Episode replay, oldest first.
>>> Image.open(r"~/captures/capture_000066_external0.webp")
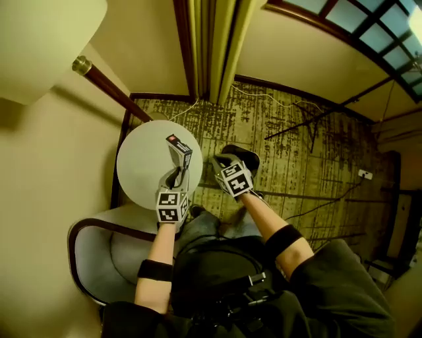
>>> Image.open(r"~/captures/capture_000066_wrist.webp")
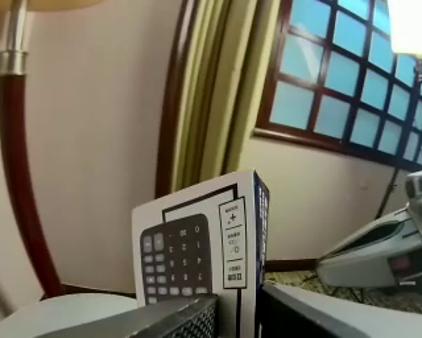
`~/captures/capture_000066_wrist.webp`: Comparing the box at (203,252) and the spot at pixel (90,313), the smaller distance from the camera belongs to the box at (203,252).
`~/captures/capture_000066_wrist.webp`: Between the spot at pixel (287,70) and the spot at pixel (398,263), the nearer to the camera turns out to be the spot at pixel (398,263).
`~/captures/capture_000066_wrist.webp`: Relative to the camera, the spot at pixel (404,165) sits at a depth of 113.2 centimetres.
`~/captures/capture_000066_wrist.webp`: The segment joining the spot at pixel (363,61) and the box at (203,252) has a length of 139.5 centimetres.
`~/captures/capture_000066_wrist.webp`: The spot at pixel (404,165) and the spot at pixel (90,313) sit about 194.9 centimetres from each other.
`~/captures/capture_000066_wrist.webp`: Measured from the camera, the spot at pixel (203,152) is 75.2 centimetres away.
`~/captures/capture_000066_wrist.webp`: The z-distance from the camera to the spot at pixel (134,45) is 59.7 centimetres.
